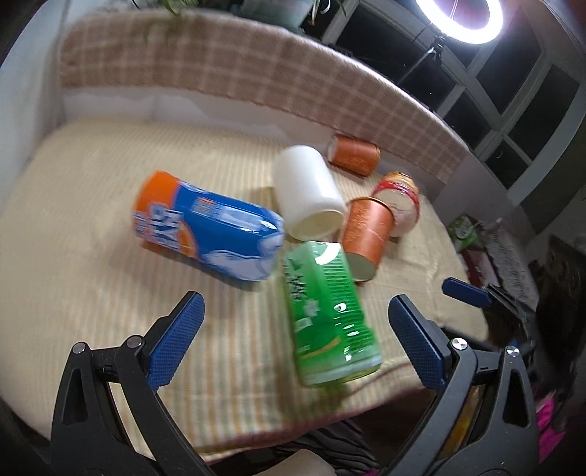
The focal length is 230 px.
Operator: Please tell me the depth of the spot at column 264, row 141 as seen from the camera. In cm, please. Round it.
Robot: ~38 centimeters.
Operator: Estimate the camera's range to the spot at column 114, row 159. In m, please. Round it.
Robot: ~0.22 meters.
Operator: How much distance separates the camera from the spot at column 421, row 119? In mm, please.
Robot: ~375 millimeters.
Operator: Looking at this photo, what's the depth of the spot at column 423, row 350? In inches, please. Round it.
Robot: ~3 inches.
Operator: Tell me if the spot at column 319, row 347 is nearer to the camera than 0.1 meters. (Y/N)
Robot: N.
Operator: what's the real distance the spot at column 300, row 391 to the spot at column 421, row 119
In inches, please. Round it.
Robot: ~20 inches.
